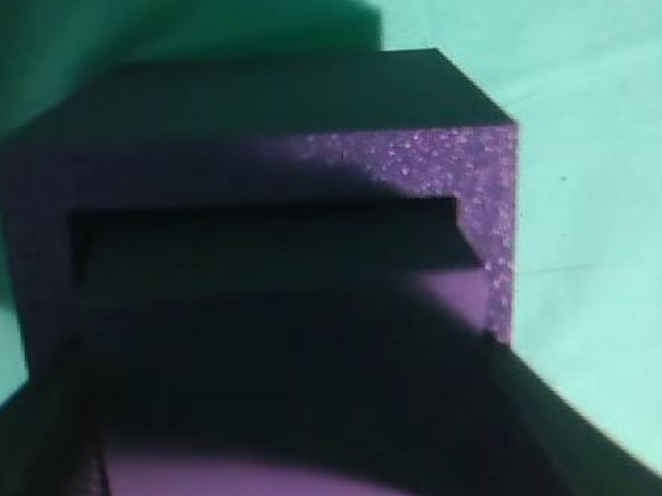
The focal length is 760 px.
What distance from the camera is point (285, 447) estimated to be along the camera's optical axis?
4.42 inches

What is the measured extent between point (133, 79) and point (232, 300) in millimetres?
96

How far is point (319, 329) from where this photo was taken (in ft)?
0.343

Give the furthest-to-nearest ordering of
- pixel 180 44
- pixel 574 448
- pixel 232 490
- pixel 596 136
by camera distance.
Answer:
pixel 596 136
pixel 180 44
pixel 232 490
pixel 574 448

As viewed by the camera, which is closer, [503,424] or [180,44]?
[503,424]

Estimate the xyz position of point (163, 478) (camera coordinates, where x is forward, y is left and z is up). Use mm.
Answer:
(112, 24, -33)

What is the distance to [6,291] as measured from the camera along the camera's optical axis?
0.208 m

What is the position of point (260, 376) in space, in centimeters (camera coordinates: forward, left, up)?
(10.6, 1.0, -1.8)

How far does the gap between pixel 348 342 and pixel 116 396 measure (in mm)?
32

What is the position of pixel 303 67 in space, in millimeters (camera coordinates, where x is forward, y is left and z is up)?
(185, 7, 45)

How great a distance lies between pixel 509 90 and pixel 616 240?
0.216 ft

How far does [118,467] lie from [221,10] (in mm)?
126

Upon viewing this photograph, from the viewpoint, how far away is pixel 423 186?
0.125 meters

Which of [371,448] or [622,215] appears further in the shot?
[622,215]

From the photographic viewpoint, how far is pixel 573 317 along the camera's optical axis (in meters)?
0.257

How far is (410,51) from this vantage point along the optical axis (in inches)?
8.10

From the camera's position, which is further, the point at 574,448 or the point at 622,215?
the point at 622,215

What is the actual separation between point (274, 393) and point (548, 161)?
154 mm

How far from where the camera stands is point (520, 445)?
0.098 metres

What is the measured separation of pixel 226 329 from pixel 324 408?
19 mm

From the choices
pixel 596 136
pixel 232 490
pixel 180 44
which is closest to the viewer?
pixel 232 490

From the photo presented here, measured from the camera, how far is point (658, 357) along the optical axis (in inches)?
10.63

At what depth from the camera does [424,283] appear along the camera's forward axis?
0.342ft
